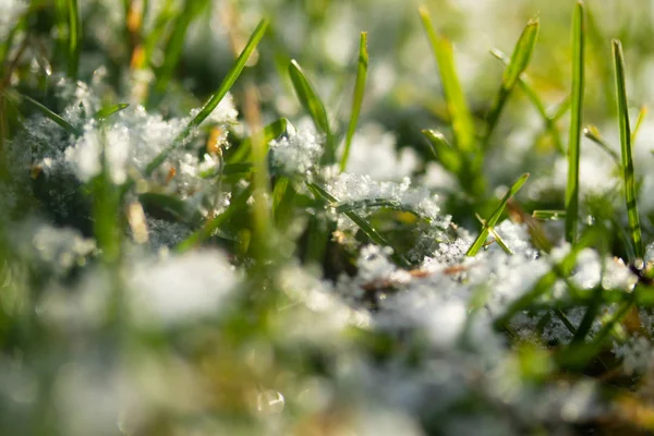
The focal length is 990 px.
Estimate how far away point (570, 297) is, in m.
0.152
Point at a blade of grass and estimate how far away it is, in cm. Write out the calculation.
Position in the image: (628, 150)
Edge pixels: (615, 39), (639, 257)
Apparent span = √((639 − 615)² + (257 − 39)²) = 219 px
Actual span ≈ 3.7 cm
Distance from the camera = focal length × actual span ÷ apparent span = 990 × 3.7 ÷ 219 = 16.7 cm
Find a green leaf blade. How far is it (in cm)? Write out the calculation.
Position in the image: (451, 87)
Edge pixels: (424, 8), (471, 153)
Apparent span = √((471 − 424)² + (153 − 8)²) = 152 px
Actual span ≈ 3.1 cm
Distance from the camera = focal length × actual span ÷ apparent span = 990 × 3.1 ÷ 152 = 20.2 cm
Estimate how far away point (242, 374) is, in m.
0.122
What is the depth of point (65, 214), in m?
0.156
